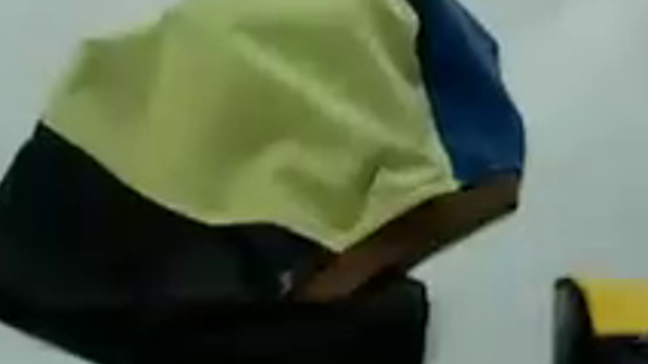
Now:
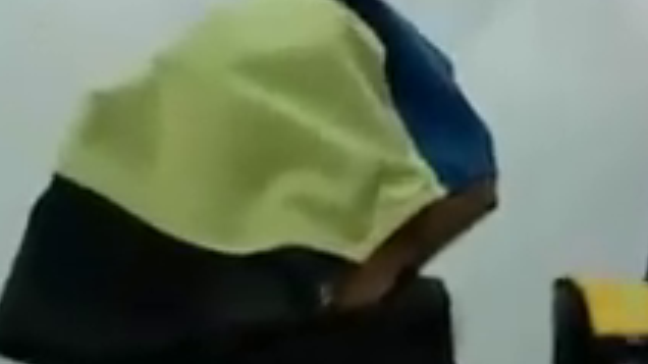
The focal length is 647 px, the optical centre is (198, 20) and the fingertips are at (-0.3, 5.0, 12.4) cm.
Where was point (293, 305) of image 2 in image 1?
[247, 288]
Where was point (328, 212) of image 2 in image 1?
[316, 192]
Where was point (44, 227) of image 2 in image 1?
[20, 175]
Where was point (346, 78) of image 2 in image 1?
[362, 48]
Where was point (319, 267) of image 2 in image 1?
[290, 251]
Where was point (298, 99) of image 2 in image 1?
[305, 66]
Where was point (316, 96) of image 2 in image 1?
[325, 65]
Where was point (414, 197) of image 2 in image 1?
[419, 186]
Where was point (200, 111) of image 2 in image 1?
[199, 70]
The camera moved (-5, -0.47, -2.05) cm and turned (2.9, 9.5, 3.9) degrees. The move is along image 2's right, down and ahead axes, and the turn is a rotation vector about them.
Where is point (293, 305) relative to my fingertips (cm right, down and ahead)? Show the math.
Match in image 1: (247, 288)
Lens distortion: noticeable, but triangulation still works here
With the camera's turn undone = (247, 288) rotated by (-2.9, -9.5, -3.9) degrees = (159, 327)
Disparity in x = 159 - 293 = -134 px
Pixels from centre = 159 - 198 = -39 px
Depth = (focal length * move right - pixels from centre * move ahead) / disparity = (647 * (-5) - (-39) * (-2.05)) / (-134) = (-3235 - 79.95) / (-134) = -3314.95 / (-134) = 24.7 cm
Right of the camera ≈ 3.9 cm
Down from the camera ≈ 11.9 cm
Offset = (right, down, depth) - fingertips = (3.9, 11.9, 24.7) - (-0.3, 5.0, 12.4) = (4.2, 6.9, 12.3) cm
Would closing now pinch that exact spot? no
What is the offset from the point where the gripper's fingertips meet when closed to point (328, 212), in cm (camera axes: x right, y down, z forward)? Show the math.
Match in image 1: (316, 192)
Lens distortion: small
With the camera's turn undone = (316, 192) rotated by (-2.9, -9.5, -3.9) degrees = (221, 219)
Disparity in x = 221 - 328 = -107 px
Pixels from centre = 221 - 198 = 23 px
Depth = (focal length * move right - pixels from centre * move ahead) / disparity = (647 * (-5) - 23 * (-2.05)) / (-107) = (-3235 - (-47.15)) / (-107) = -3187.85 / (-107) = 29.8 cm
Right of the camera ≈ 6.3 cm
Down from the camera ≈ 9.3 cm
Offset = (right, down, depth) - fingertips = (6.3, 9.3, 29.8) - (-0.3, 5.0, 12.4) = (6.6, 4.3, 17.4) cm
Would closing now pinch that exact spot? no
